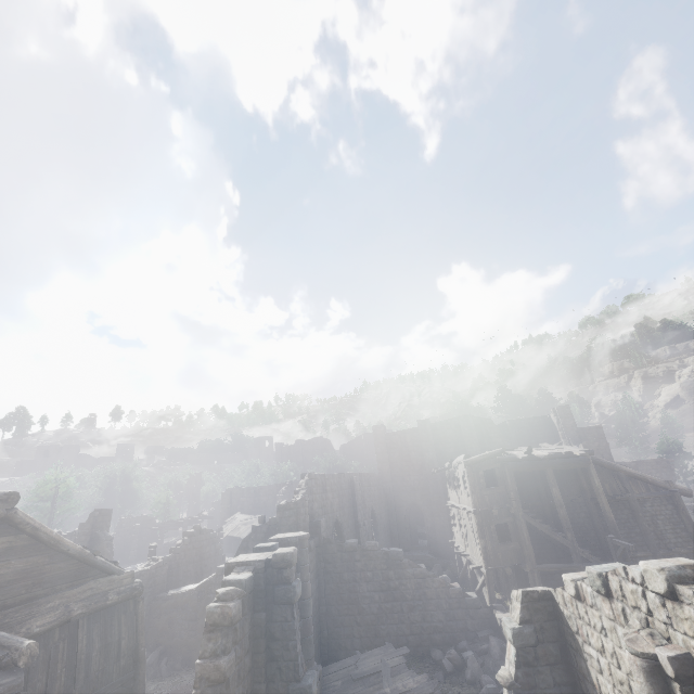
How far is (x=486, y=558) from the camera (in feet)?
61.0

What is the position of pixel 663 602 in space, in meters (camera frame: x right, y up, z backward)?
(5.25, -4.24, -5.76)

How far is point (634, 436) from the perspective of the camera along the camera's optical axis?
61844mm

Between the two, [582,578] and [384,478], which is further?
[384,478]

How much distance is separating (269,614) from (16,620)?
21.4ft

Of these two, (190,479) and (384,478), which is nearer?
(384,478)

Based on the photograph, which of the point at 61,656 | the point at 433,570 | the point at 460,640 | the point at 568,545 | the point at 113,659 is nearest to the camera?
the point at 61,656

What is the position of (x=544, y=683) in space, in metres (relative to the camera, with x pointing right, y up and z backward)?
(5.32, -9.04, -9.32)

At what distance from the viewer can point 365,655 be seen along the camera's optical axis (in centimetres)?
1552

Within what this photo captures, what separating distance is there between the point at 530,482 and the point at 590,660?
1441cm

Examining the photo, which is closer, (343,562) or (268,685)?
(268,685)

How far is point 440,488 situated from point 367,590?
58.4 feet

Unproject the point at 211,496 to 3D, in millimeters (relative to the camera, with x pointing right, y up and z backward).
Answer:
(-29034, -32065, -74625)

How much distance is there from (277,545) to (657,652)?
35.7 feet

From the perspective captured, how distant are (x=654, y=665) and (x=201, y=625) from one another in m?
20.4

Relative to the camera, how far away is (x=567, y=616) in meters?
9.20

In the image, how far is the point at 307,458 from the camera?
6412cm

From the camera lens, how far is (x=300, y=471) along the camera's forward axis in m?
63.8

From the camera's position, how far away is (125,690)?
428 inches

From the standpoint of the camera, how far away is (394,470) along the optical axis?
36.5m

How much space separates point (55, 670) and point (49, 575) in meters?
2.40

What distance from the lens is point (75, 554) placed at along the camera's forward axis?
10.5m

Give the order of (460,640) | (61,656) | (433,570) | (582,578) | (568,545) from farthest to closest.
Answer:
(433,570), (568,545), (460,640), (61,656), (582,578)
